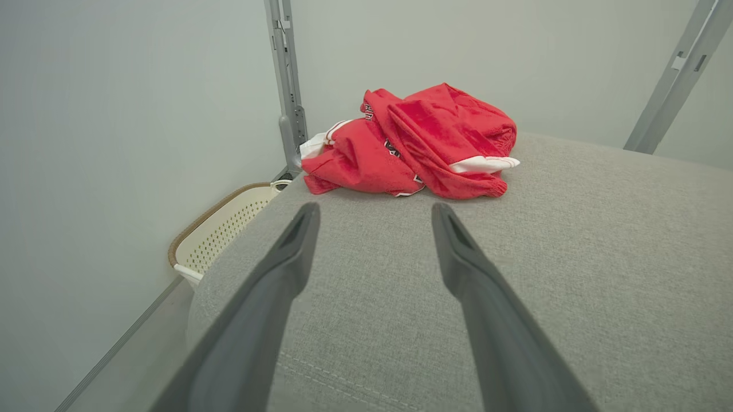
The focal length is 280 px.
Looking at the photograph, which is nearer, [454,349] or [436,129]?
[454,349]

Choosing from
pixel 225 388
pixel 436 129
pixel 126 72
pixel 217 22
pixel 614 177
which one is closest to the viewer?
pixel 225 388

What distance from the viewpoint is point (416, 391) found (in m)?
0.188

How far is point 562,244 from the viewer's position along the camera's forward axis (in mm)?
265

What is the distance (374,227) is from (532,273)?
150mm

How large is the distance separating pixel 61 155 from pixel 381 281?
17.31 inches

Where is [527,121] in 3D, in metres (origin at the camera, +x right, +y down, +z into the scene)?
(0.443, -0.206, 0.757)

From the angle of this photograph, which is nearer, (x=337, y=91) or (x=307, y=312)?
(x=307, y=312)

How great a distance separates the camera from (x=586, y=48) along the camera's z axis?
627mm

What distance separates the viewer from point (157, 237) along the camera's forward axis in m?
0.505

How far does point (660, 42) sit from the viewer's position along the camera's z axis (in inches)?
22.44

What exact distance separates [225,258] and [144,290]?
0.345m

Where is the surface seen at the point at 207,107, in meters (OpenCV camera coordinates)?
(-0.330, -0.186, 0.576)

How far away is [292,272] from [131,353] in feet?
2.019

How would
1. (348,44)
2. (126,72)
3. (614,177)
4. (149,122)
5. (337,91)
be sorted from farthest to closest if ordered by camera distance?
(337,91)
(348,44)
(149,122)
(126,72)
(614,177)

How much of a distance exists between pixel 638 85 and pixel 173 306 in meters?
1.142

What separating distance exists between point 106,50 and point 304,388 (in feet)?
1.648

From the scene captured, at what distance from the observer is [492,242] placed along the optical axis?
0.269 meters

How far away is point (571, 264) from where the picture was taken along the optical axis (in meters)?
0.248

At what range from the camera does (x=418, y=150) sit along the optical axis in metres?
0.311

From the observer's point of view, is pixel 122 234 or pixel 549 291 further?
pixel 122 234

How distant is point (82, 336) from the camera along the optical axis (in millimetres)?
394

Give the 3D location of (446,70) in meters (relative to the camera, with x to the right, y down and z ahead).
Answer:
(0.220, -0.347, 0.759)
